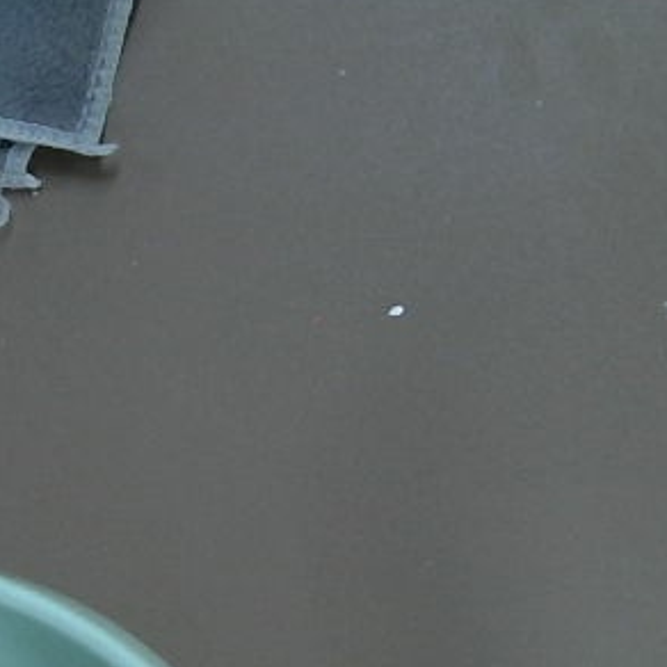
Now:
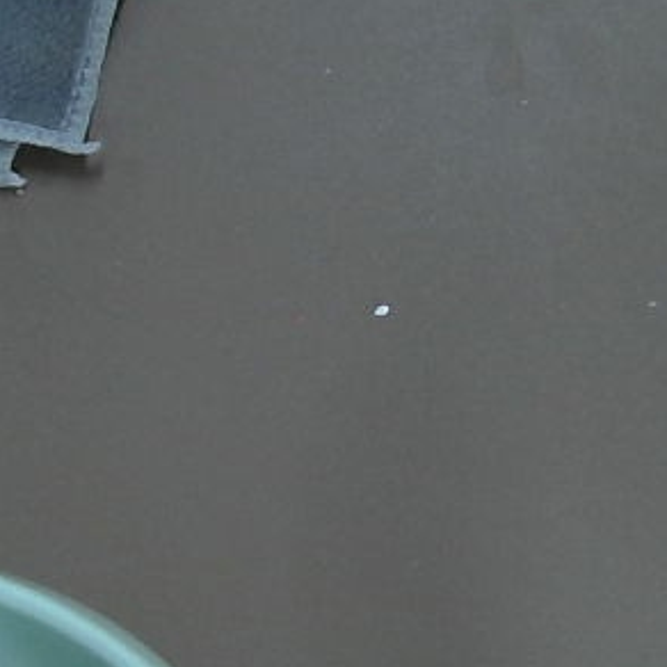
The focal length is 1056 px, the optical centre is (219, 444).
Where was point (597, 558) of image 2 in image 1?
[611, 557]
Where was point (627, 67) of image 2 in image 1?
[641, 68]
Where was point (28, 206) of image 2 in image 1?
[43, 208]
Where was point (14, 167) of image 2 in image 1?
[30, 169]
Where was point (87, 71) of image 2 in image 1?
[103, 74]
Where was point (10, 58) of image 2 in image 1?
[26, 60]
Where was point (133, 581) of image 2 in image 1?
[148, 580]
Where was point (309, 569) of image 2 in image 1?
[324, 569]
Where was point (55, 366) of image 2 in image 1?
[71, 367]
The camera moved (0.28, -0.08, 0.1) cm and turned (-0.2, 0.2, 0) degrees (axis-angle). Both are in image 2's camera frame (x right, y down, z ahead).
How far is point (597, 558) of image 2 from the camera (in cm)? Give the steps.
In image 1: (611, 557)
Lens distortion: small
Without the rotation = (611, 557) rotated by (0.2, -0.2, 0) degrees = (607, 553)
Parallax in x = 607 - 597 = 10 px
Pixels from centre = 607 - 219 = 388 px
Depth = (focal length × move right - pixels from centre × move ahead) / parallax = (1056 × 0.28 - 388 × 0.1) / 10 = (295.68 - 38.8) / 10 = 256.88 / 10 = 25.7 cm
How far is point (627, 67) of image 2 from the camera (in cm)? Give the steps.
In image 1: (641, 68)
Lens distortion: small
Without the rotation = (641, 68) rotated by (0.2, -0.2, 0) degrees = (637, 64)
Parallax in x = 637 - 627 = 10 px
Pixels from centre = 637 - 219 = 418 px
Depth = (focal length × move right - pixels from centre × move ahead) / parallax = (1056 × 0.28 - 418 × 0.1) / 10 = (295.68 - 41.8) / 10 = 253.88 / 10 = 25.4 cm
